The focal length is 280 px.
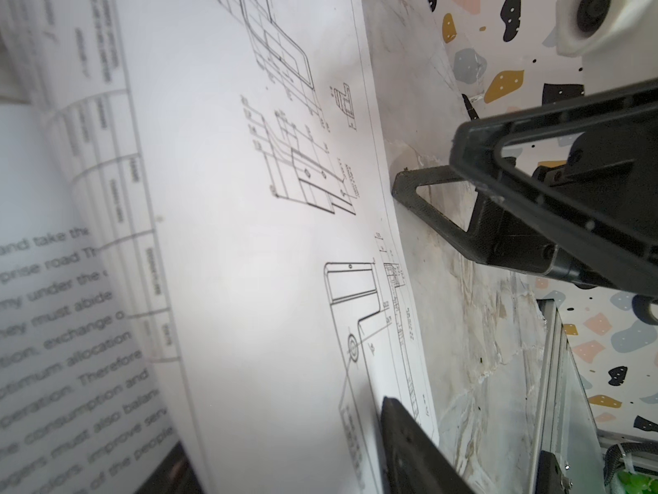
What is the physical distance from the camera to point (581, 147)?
0.481 feet

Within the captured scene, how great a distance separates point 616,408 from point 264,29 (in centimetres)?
68.0

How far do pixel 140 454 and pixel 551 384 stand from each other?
448 millimetres

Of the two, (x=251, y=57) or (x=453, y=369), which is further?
(x=453, y=369)

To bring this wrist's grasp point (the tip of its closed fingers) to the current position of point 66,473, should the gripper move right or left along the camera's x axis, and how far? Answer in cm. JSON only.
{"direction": "left", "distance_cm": 5.9}

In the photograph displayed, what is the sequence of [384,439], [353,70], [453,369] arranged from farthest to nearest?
[453,369] > [353,70] > [384,439]

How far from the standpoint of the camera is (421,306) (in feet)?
0.629

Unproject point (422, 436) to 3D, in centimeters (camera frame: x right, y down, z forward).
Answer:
(2.4, 4.7, 7.3)

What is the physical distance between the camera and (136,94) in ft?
0.198

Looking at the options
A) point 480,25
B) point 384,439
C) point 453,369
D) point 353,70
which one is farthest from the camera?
point 480,25

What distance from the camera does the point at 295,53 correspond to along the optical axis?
0.388 feet

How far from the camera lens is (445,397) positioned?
195 millimetres

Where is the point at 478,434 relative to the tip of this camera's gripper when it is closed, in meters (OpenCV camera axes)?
(0.123, 0.081, 0.126)

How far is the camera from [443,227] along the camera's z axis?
0.628 ft

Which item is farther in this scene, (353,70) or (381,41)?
(381,41)

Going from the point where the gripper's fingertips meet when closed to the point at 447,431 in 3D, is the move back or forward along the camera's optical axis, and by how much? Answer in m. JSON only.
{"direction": "forward", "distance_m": 0.099}

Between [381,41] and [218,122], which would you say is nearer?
[218,122]

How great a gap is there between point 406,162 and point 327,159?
0.356 ft

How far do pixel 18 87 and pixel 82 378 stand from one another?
7.5cm

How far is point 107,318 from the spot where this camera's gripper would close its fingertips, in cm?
6.8

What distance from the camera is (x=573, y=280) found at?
0.150 m

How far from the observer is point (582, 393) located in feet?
1.533

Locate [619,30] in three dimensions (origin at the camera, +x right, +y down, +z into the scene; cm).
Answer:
(12.8, -9.0, 14.1)

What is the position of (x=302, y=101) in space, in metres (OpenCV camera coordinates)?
(-0.011, -0.054, 0.112)

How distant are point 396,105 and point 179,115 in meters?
0.186

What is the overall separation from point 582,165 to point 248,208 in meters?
0.160

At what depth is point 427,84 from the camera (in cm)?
25.9
